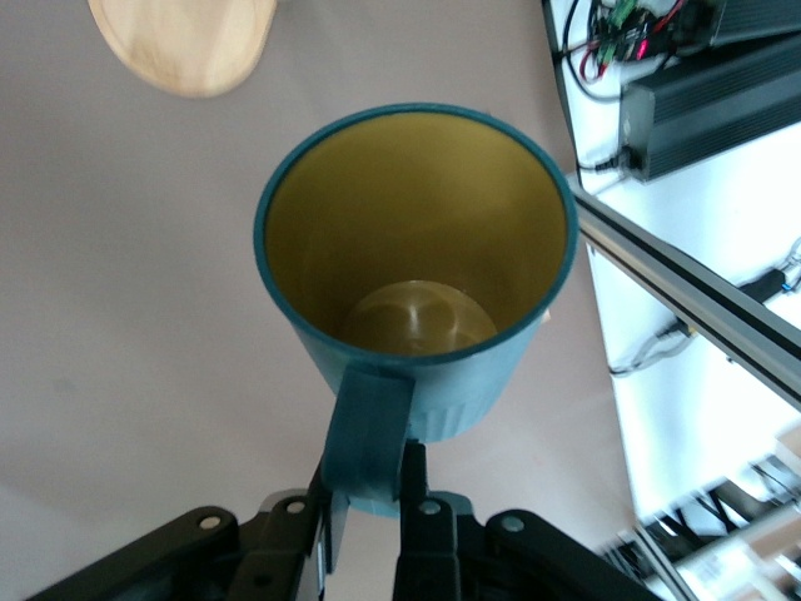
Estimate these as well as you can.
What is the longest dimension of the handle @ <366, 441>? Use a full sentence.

The physical length of the handle @ <366, 441> comes to roughly 0.029m.

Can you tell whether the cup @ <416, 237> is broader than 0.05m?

Yes.

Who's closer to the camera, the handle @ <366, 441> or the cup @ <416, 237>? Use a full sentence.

In this photo, of the handle @ <366, 441> and the cup @ <416, 237>, the one closer to the camera is the handle.

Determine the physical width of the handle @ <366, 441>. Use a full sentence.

Width-wise, the handle @ <366, 441> comes in at 0.018m.

